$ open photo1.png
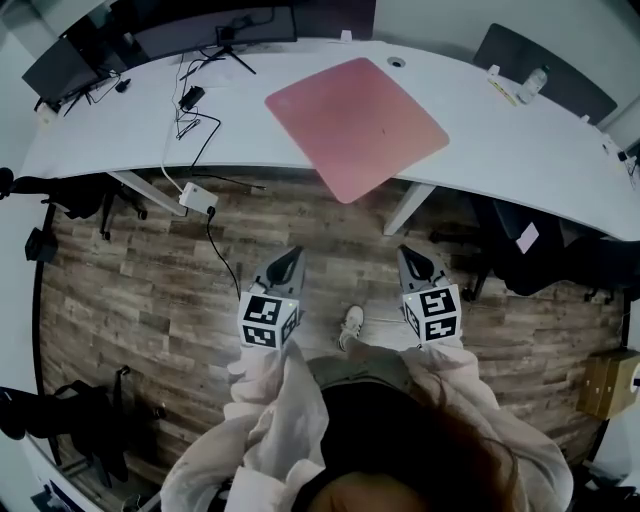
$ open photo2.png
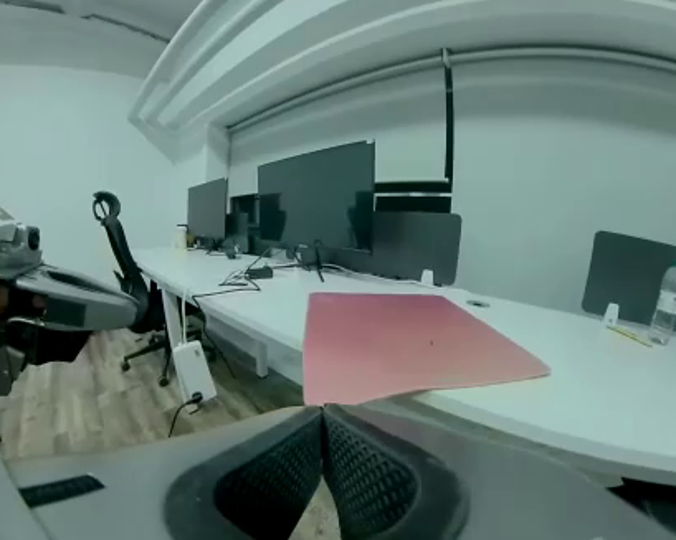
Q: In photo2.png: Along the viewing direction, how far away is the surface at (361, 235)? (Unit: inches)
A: 32.1
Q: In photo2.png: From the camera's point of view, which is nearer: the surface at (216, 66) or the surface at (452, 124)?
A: surface at (452, 124)
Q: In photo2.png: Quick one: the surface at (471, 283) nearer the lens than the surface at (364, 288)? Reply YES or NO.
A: NO
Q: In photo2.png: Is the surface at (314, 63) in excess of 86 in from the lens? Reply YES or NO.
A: NO
